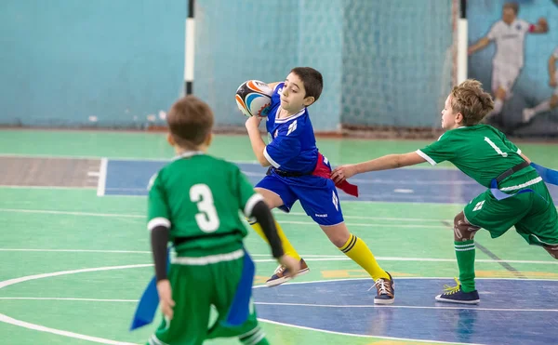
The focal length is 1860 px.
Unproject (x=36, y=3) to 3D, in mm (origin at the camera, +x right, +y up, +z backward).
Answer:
(-4678, 3268, -35995)

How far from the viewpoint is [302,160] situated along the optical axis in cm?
1214

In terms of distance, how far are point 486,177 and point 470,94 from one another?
1.74ft

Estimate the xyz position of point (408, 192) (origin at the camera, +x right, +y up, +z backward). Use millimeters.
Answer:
(1591, -240, -22864)

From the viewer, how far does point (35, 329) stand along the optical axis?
404 inches

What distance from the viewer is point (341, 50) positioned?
1401 inches

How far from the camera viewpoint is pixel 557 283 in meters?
13.5

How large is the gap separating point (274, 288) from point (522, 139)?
81.5ft

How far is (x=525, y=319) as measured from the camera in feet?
37.1

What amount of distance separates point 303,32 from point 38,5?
515 cm

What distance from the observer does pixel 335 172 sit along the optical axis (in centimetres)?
1148

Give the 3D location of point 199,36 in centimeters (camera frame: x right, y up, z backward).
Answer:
(-156, 266, -3652)

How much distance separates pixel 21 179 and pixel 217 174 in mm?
15472

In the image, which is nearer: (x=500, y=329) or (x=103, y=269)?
(x=500, y=329)

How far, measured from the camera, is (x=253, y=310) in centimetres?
769

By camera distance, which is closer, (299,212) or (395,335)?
(395,335)

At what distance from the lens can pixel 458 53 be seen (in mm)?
34526

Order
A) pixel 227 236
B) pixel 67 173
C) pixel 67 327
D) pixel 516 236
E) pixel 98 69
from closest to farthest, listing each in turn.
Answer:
pixel 227 236, pixel 67 327, pixel 516 236, pixel 67 173, pixel 98 69

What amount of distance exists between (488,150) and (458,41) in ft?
79.2

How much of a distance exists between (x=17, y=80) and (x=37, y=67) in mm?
474

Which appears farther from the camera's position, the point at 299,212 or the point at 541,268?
the point at 299,212

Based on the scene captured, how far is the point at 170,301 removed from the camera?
281 inches

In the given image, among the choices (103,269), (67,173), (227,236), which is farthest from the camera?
(67,173)
